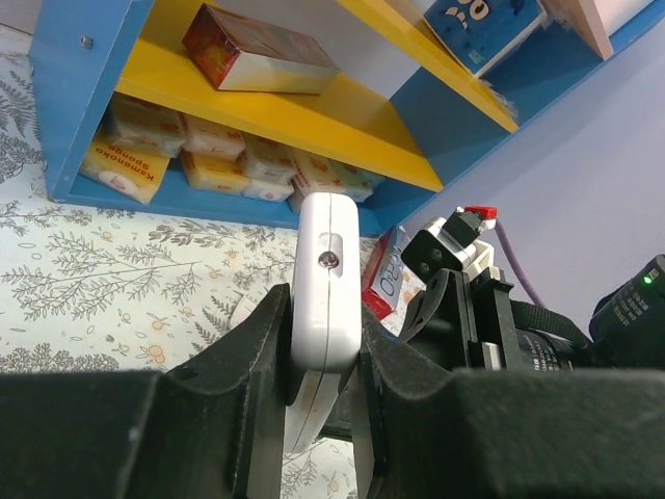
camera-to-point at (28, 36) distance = 43.8cm
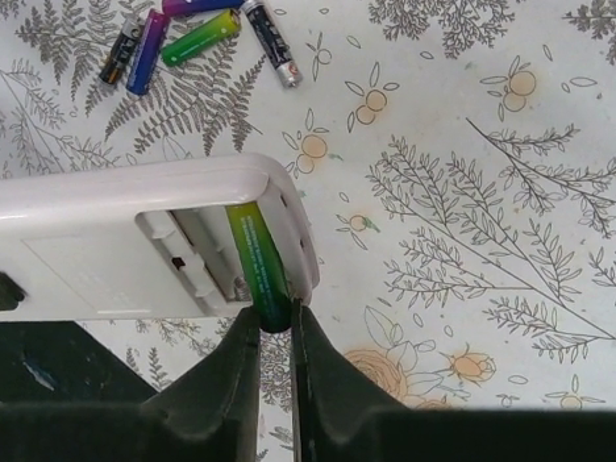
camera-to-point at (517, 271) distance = 23.8cm
